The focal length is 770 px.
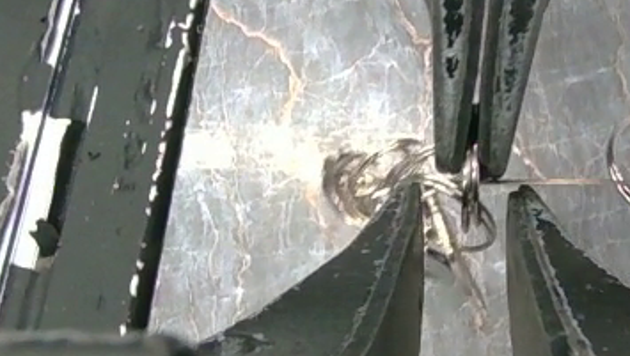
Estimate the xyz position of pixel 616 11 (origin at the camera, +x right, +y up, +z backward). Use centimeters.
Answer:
(14.2, 7.9, -34.0)

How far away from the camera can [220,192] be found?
0.363 m

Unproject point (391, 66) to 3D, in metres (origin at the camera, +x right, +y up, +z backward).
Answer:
(0.036, 0.053, -0.359)

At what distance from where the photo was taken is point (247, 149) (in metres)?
0.365

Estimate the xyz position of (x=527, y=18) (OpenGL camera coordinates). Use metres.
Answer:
(0.033, 0.025, -0.115)

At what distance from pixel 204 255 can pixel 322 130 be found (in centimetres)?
7.5

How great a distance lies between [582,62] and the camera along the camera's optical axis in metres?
0.338

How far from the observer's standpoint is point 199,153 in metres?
0.370

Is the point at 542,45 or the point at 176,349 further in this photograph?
the point at 542,45

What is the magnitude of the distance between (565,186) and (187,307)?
172mm

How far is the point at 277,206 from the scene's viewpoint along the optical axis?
35.5cm

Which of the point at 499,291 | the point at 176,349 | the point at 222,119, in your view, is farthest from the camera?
the point at 222,119

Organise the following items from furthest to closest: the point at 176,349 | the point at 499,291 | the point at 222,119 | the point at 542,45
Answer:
the point at 222,119
the point at 542,45
the point at 499,291
the point at 176,349

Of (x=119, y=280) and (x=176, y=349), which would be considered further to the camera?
(x=119, y=280)

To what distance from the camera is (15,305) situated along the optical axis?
0.370 m

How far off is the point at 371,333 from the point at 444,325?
254 mm

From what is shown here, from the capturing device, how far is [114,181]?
0.376 meters

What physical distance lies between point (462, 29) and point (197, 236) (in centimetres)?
25.7

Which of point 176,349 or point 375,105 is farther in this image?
point 375,105

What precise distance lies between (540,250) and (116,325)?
0.283 meters

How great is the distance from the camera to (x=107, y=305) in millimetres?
362

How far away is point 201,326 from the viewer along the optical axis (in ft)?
1.147

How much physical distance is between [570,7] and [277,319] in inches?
11.88
